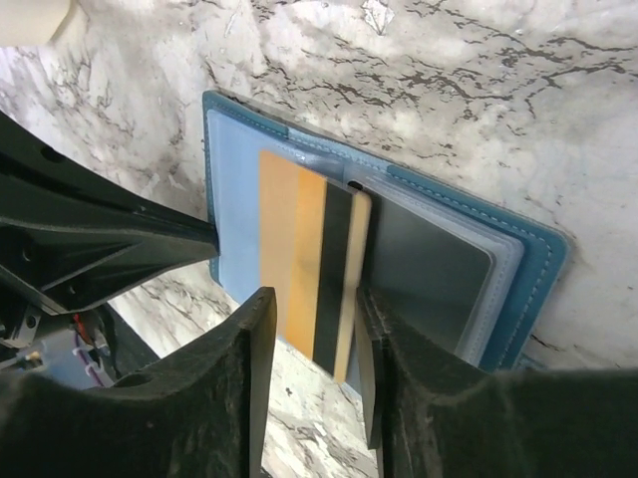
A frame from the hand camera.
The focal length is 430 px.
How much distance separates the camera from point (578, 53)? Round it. Maybe 9 cm.
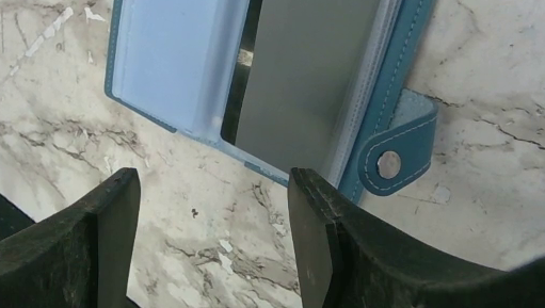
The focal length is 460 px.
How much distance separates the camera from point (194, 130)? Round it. Maybe 23 cm.
